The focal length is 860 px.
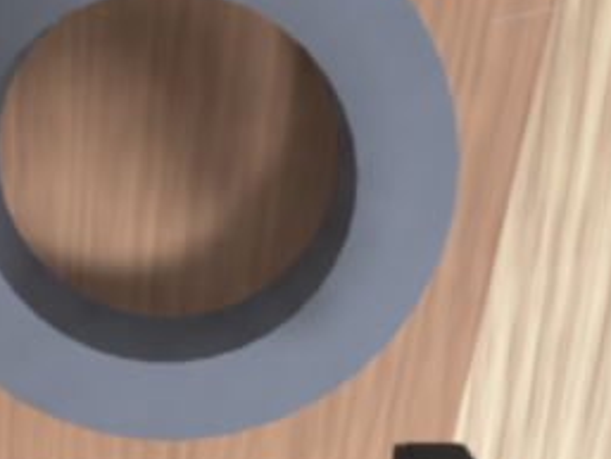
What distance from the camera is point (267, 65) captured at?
18.7 cm

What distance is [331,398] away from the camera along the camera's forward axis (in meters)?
0.21

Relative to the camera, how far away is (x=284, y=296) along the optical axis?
7.54 inches

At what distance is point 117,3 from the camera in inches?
7.04

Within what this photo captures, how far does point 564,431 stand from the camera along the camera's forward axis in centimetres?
22.6
